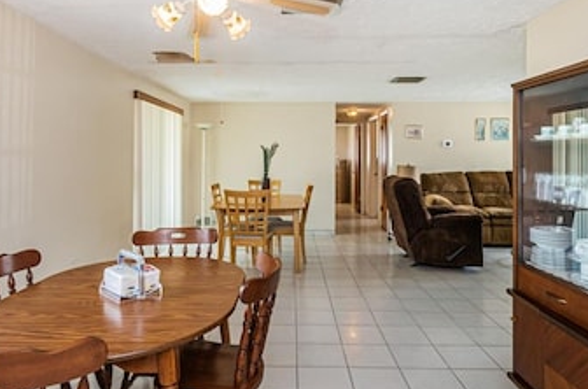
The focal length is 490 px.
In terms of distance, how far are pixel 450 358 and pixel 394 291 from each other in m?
1.64

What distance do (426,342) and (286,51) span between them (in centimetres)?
253

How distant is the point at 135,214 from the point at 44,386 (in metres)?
4.57

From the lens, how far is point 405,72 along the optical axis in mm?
5119

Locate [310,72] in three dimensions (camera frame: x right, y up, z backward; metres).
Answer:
(0.17, 1.24, -5.13)

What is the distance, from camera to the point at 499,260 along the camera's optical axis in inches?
243

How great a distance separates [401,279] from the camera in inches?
204

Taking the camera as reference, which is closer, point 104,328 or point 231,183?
point 104,328

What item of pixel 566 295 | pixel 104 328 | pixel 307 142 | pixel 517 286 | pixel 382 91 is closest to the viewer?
pixel 104 328

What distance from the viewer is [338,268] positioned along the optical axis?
5.67 meters

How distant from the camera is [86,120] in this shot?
4087 millimetres

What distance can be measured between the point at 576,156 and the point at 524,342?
872 mm

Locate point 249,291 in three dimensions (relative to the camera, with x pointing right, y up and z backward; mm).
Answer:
(-143, -314, -1558)

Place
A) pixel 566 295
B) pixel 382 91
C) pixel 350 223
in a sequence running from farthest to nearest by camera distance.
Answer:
pixel 350 223, pixel 382 91, pixel 566 295

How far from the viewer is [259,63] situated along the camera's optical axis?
15.5 ft

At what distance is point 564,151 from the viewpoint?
229cm

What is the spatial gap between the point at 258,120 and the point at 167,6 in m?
6.16

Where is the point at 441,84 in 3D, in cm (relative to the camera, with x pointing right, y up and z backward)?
(176, 129, -598)

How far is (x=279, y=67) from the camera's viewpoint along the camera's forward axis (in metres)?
4.87

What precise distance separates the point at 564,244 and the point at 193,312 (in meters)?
1.63

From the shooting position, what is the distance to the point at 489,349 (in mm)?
3185

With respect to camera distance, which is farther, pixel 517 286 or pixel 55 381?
pixel 517 286

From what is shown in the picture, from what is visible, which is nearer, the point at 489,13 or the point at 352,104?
the point at 489,13
